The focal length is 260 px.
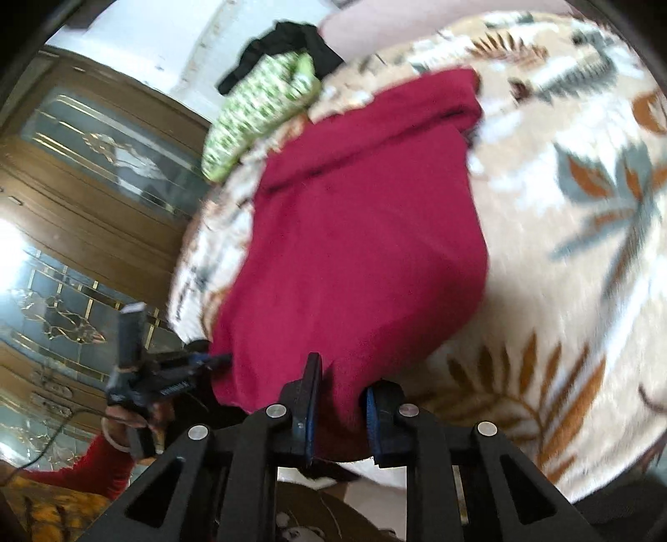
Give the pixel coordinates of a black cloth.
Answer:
[284,46]

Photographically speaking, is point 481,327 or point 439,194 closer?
point 481,327

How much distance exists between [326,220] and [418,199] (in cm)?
11.1

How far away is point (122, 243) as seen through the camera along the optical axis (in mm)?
865

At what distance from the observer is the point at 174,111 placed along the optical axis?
35.45 inches

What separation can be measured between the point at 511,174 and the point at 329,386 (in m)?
0.203

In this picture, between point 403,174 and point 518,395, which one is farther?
point 403,174

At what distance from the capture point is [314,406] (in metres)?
0.083

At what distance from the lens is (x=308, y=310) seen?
0.241 m

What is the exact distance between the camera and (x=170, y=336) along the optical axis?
1.088 m

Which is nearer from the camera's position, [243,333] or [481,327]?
[481,327]

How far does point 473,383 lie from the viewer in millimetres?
133

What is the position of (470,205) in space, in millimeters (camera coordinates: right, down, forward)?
(104, -70, 171)

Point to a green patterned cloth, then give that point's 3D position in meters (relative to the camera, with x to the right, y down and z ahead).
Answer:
(259,113), at (-0.204, -0.491, 0.542)

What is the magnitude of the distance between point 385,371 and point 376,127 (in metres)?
0.299

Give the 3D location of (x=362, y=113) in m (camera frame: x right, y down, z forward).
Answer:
(0.040, -0.267, 0.307)

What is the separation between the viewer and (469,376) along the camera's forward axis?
137mm

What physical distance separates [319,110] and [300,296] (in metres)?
0.465

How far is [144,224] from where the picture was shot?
0.941 meters
